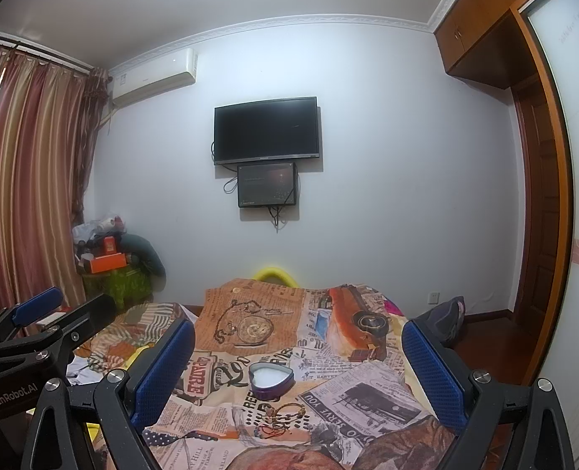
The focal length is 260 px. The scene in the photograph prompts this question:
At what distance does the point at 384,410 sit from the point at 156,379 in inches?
17.90

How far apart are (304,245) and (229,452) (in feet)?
4.96

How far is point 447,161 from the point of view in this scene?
1559mm

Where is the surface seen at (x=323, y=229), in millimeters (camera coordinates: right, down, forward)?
(228, -37, 1728)

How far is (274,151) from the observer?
5.363ft

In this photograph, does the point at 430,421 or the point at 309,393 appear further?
the point at 309,393

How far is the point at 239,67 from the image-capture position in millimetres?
1661

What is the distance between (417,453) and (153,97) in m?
2.55

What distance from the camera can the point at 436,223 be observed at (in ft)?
5.32

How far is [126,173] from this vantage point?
1865mm

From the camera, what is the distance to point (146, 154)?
1827mm

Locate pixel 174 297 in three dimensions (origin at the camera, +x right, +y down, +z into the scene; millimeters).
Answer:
(-942, 500, 1925)

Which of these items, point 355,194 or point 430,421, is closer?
point 430,421

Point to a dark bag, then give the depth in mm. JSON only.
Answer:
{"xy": [444, 316], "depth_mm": 1412}

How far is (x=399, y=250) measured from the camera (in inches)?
66.12

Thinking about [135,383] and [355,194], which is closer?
[135,383]

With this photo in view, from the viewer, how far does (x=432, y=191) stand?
63.05 inches

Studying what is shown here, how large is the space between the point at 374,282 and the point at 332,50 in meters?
1.76
